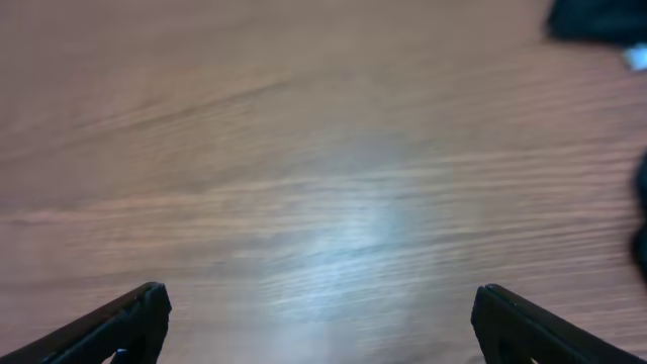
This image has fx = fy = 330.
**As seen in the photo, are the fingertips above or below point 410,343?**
Above.

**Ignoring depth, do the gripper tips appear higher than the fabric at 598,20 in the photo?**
No.

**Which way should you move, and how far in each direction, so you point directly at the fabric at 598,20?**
0.259 m to the right and 0.081 m up.

